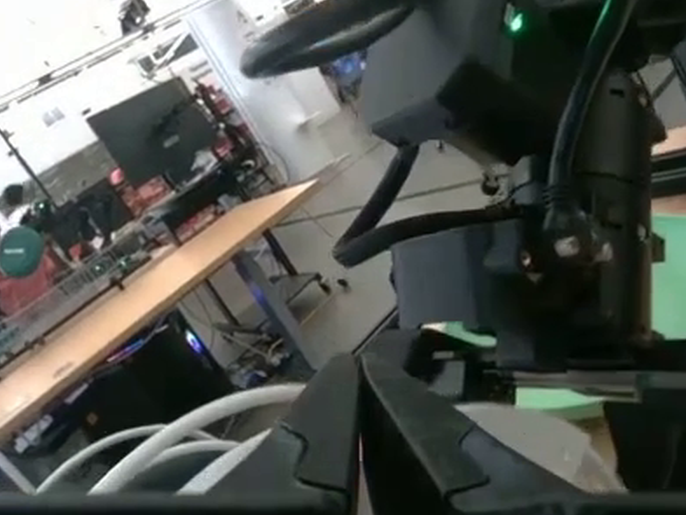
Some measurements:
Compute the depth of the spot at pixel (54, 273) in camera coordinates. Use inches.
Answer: approximately 112.4 inches
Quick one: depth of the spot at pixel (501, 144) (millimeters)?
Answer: approximately 202 millimeters
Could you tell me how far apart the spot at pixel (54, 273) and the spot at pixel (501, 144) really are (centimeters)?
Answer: approximately 308.1 centimeters
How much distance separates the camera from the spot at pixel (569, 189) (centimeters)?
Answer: approximately 18.5 centimeters
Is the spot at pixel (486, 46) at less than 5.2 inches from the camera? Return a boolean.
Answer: false
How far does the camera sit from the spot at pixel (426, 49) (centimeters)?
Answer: approximately 19.3 centimeters
